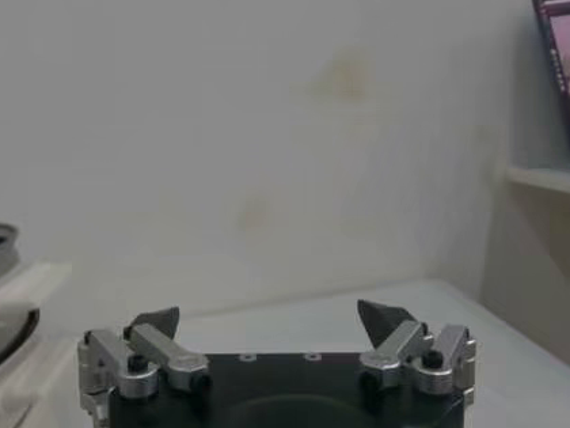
Question: Verify: point (371, 272) has smaller depth from the camera than point (213, 55). Yes or no?
Answer: no

Question: Verify: point (265, 276) has smaller depth from the camera than point (223, 345). Yes or no?
Answer: no

Question: How far does point (300, 283) lie from the point of view of this shot? I need it in mm. A rough figure will do. Just the number.
Answer: 700

Question: Determine whether point (197, 109) is positioned at a distance of less than 900 mm from the camera. Yes or no?
Answer: yes

Question: For the log: distance between point (265, 276) and point (563, 8)? I need it in mm. A rough figure will do. Just the number.
Answer: 589

Question: What is the distance between the camera and point (563, 8)? I need it in mm. A rough figure will do. Just the number.
Answer: 679

Question: Can you estimate how far point (223, 345) is from point (213, 55)? I need it in mm. A rough figure will do. Just the number.
Answer: 394

